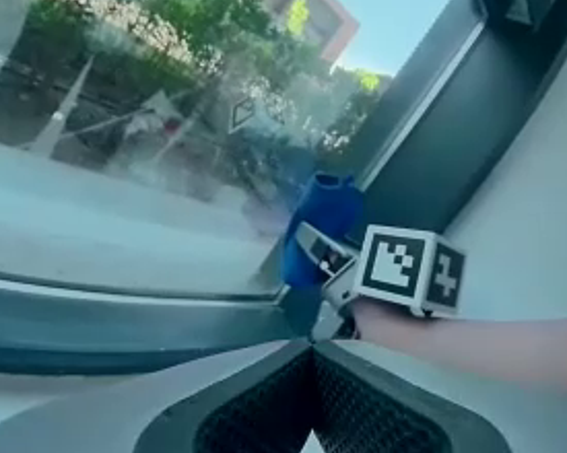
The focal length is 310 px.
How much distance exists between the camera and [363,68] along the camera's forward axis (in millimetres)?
374

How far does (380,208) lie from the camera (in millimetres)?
447

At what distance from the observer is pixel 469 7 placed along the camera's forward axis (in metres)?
0.34

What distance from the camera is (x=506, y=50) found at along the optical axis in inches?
12.80

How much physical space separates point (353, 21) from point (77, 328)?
52.5cm

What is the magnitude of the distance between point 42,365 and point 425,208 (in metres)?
0.55

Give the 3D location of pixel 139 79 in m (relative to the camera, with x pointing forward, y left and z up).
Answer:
(0.291, 0.154, 0.152)

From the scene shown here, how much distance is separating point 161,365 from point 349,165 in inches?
15.79

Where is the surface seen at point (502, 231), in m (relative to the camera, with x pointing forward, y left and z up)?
(0.351, -0.281, -0.012)

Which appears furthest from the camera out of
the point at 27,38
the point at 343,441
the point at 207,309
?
the point at 207,309

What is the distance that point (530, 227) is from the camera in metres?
0.33

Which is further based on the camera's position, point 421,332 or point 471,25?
point 471,25

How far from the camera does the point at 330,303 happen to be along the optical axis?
299 mm

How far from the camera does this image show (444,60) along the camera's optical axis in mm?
376

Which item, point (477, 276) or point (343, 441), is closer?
point (343, 441)

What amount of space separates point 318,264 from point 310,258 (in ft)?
0.09

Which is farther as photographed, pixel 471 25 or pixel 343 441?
pixel 471 25

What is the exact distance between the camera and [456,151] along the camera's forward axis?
14.87 inches

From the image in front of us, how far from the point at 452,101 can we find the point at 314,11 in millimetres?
231

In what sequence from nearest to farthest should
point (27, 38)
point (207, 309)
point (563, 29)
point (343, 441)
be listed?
point (343, 441)
point (27, 38)
point (563, 29)
point (207, 309)

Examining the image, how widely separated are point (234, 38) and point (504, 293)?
444mm

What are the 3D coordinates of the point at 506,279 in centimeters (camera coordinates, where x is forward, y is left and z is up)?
(34.3, -28.0, -7.3)

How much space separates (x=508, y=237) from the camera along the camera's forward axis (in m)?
0.34
